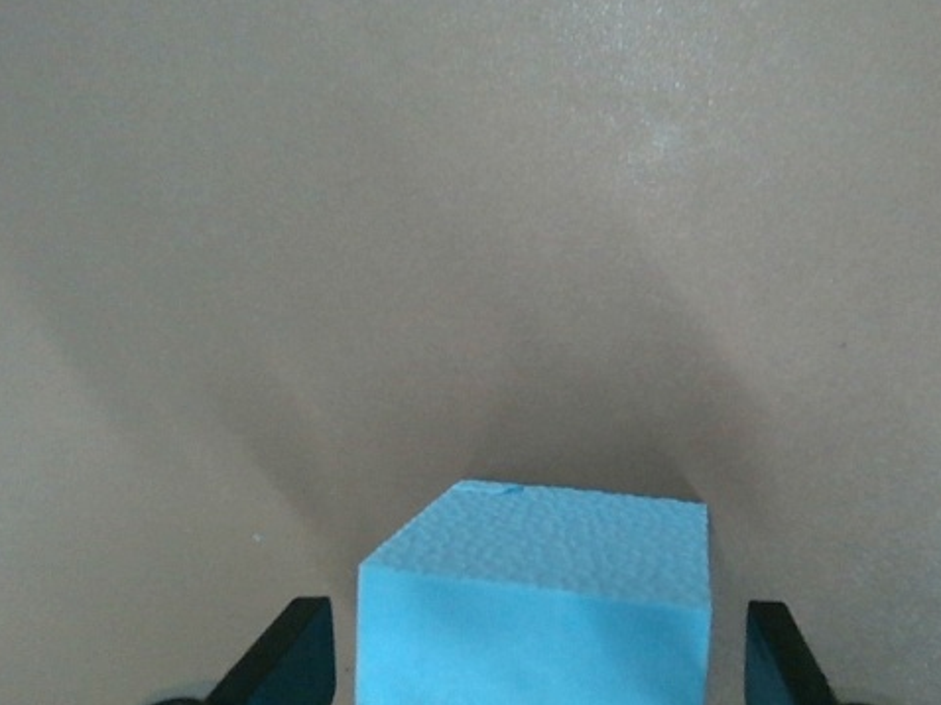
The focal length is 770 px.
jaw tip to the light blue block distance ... 4.5 centimeters
